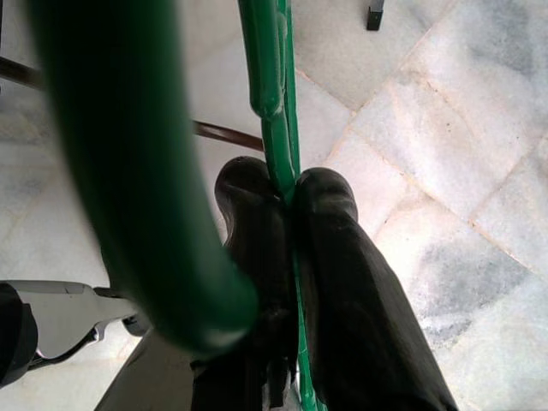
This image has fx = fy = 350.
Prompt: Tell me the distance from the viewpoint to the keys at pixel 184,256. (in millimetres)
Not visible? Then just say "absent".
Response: absent

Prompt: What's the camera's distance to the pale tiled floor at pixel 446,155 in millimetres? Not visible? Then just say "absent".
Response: approximately 622 mm

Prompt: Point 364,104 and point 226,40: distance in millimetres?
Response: approximately 276 mm

